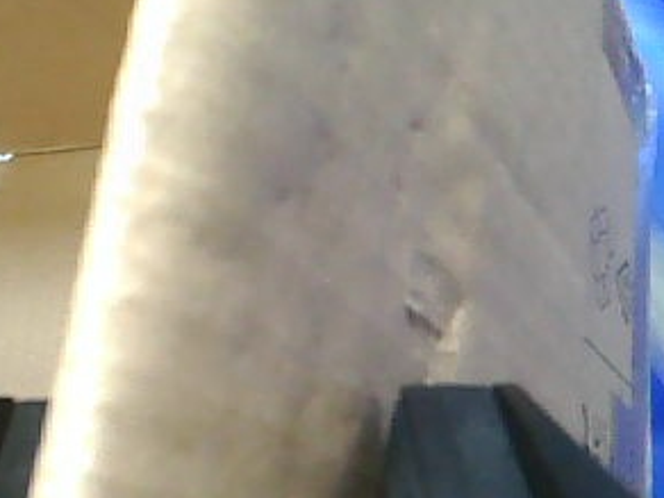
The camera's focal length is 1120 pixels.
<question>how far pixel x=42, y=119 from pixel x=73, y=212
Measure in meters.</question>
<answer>Approx. 0.034 meters</answer>
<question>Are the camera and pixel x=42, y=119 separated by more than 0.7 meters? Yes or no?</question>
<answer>No</answer>
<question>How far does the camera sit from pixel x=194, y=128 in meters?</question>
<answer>Approx. 0.079 meters</answer>
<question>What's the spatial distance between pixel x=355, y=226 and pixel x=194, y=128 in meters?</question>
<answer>Approx. 0.026 meters</answer>
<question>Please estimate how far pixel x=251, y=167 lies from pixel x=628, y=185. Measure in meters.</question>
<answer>Approx. 0.138 meters</answer>
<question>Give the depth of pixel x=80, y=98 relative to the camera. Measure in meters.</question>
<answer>Approx. 0.353 meters</answer>
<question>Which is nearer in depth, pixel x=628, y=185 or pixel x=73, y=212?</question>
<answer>Pixel x=628, y=185</answer>
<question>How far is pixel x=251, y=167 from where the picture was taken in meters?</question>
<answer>Approx. 0.084 meters</answer>
